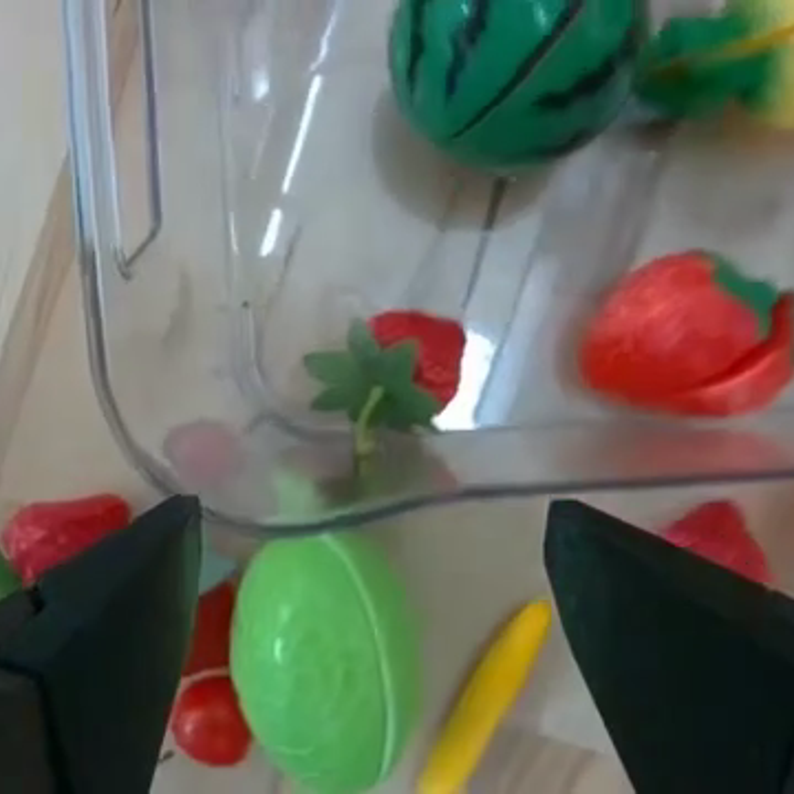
(1) To avoid the yellow banana located at <484, 695>, does the gripper go right or left?
(A) left
(B) right
Solution: A
(2) fingertips past the yellow banana located at <484, 695> after moving the gripper 3 cm forward?
(A) Yes
(B) No
Solution: B
(3) Keeping the lime green fruit located at <323, 660> where it is, which way must the yellow banana located at <484, 695> be moved to reach it, right or left?
(A) left
(B) right
Solution: A
(4) Is the striped watermelon located at <512, 65> left of the robot's gripper in this frame?
(A) No
(B) Yes
Solution: A
(5) Toward the striped watermelon located at <512, 65> in the image: is the lime green fruit located at <323, 660> moved up or down?
(A) down
(B) up
Solution: B
(6) If the goal is to widen the gap to the yellow banana located at <484, 695>, should the gripper travel up or down in the image?
(A) up
(B) down
Solution: A
